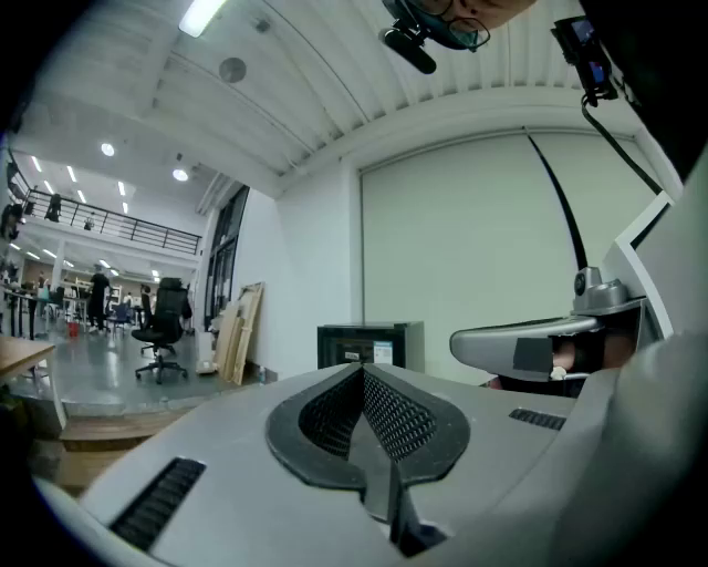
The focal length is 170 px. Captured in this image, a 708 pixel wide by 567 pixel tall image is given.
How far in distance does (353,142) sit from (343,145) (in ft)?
0.39

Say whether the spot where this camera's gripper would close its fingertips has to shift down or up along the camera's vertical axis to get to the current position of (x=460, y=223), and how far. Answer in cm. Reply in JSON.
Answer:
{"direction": "up", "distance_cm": 51.7}

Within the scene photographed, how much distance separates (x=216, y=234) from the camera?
174.38 inches

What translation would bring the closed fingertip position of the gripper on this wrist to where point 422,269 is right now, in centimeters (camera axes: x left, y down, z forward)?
(-50.5, -16.0, 112.3)

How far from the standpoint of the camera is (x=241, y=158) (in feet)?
4.83

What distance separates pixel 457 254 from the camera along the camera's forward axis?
1.11 metres

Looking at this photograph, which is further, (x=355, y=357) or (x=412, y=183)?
(x=412, y=183)

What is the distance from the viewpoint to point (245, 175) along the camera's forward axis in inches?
63.07

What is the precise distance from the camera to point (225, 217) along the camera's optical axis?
4242mm

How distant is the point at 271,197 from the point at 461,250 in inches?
94.12

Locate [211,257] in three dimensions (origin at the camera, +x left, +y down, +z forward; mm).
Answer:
(4508, -818, 4273)

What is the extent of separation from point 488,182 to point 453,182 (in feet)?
0.97

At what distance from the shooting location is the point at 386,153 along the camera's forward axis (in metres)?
1.43

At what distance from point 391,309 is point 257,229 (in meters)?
2.28

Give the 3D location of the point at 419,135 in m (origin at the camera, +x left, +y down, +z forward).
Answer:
(-0.605, -1.390, 1.206)

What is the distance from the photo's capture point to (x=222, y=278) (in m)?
3.51

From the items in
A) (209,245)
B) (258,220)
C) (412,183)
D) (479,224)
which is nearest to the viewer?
(479,224)

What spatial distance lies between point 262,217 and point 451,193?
2.47m

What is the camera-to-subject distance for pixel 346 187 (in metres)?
1.50

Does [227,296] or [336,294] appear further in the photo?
[227,296]

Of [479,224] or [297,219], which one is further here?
[297,219]

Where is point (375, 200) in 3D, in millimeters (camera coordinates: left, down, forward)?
(-196, -803, 1520)

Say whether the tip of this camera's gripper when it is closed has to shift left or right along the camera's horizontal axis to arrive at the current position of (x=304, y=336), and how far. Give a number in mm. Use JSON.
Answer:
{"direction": "left", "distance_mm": 484}

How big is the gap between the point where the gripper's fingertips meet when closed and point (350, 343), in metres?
0.57

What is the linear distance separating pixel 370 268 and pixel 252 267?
5.750 ft

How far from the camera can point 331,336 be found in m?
0.69

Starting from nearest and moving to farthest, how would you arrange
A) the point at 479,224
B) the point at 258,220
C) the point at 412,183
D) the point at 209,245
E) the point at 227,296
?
the point at 479,224
the point at 412,183
the point at 258,220
the point at 227,296
the point at 209,245
